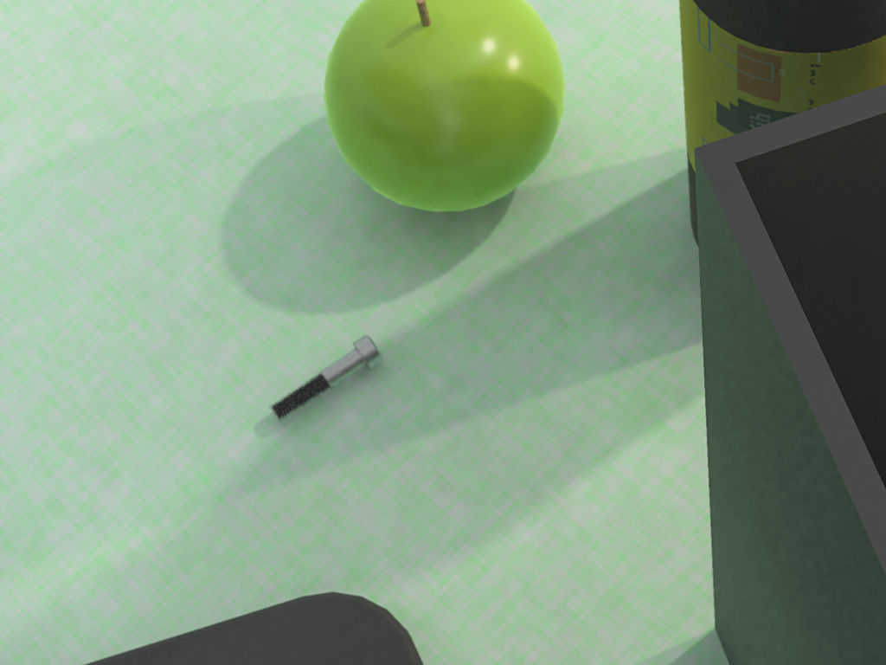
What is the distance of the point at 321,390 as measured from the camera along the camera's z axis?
475 millimetres

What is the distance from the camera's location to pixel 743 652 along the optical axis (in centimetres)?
38.3

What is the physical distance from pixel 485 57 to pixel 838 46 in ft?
0.371

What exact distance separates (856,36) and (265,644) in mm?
210

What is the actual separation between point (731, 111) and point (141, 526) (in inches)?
7.76

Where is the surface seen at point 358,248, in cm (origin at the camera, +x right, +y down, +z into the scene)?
(-2.5, -2.5, 49.8)

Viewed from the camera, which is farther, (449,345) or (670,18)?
(670,18)

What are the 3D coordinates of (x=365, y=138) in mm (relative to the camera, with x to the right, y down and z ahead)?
(-21, -53, 459)

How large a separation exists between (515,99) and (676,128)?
69 mm

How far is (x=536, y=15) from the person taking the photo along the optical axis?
470 mm

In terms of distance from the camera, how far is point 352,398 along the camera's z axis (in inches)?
18.72

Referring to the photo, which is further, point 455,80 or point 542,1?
point 542,1

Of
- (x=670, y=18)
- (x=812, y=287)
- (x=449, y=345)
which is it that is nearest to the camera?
(x=812, y=287)

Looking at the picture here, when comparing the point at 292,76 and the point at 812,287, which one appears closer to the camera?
the point at 812,287

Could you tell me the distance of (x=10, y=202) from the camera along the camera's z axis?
526 millimetres

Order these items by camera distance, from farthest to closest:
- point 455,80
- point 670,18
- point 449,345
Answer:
point 670,18 → point 449,345 → point 455,80

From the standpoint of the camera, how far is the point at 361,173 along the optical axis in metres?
0.474

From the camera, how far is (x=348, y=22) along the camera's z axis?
0.470 m

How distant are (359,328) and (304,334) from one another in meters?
0.016

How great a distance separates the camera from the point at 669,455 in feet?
1.486

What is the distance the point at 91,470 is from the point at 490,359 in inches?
4.61

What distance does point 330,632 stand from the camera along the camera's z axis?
0.434 metres

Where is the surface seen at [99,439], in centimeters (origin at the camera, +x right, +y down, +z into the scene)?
(-9.8, 3.0, 48.2)
